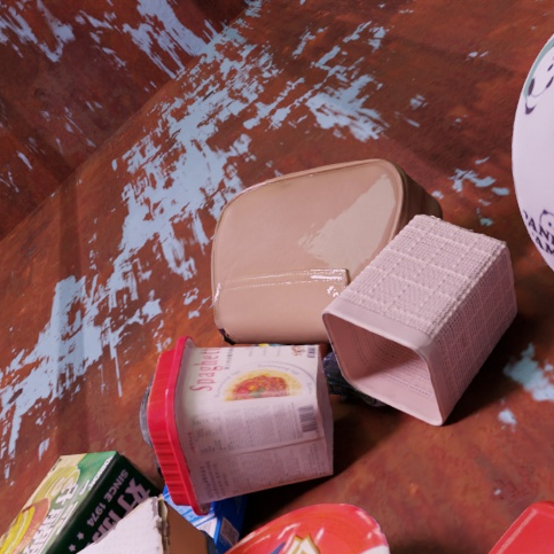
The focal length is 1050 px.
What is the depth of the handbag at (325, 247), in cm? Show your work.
Edges: (221, 215), (442, 215)
True size: about 18.1 cm
Size in pixels = 442 - 221 = 221 px
Depth = focal length * true size / size in pixels = 1050 * 18.1 / 221 = 86.0 cm
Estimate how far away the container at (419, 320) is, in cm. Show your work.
Edges: (481, 234), (371, 397)
True size: about 13.8 cm
Size in pixels = sqrt((481 - 371)^2 + (397 - 234)^2) = 197 px
Depth = focal length * true size / size in pixels = 1050 * 13.8 / 197 = 73.6 cm
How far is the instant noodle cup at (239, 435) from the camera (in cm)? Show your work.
Edges: (145, 421), (333, 421)
True size: about 14.3 cm
Size in pixels = 333 - 145 = 188 px
Depth = focal length * true size / size in pixels = 1050 * 14.3 / 188 = 79.9 cm
